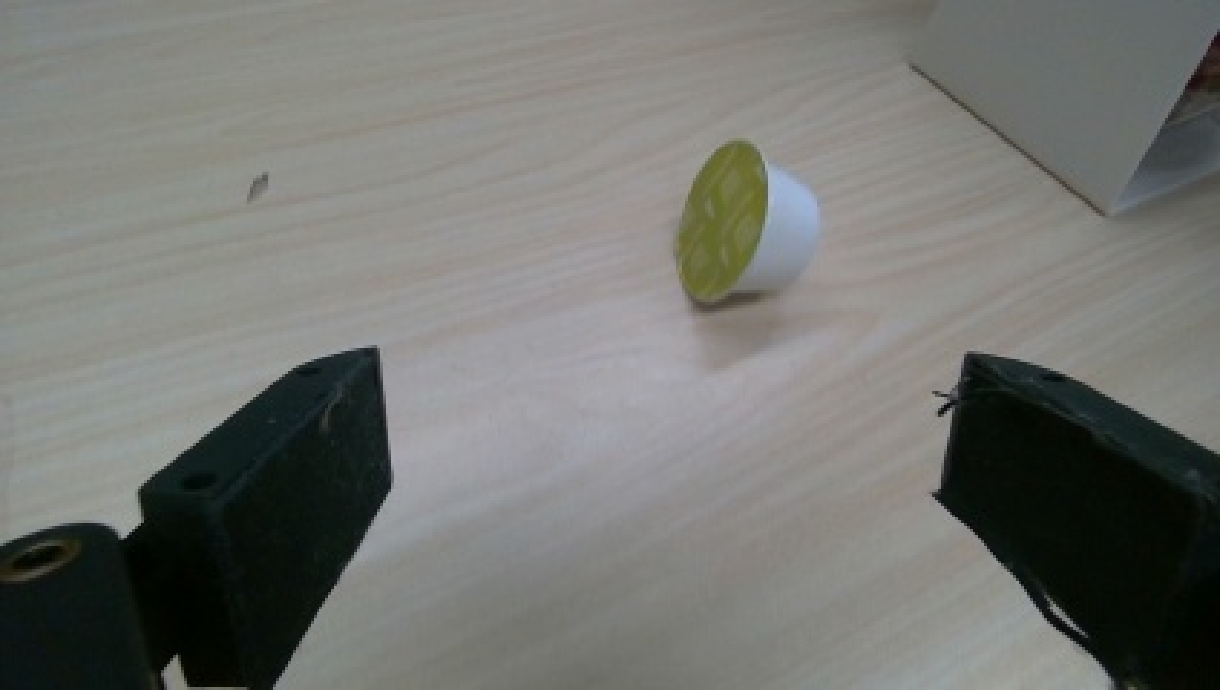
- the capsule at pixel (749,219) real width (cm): 4.6
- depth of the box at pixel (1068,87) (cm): 26.6
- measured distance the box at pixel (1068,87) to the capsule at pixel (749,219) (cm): 18.3
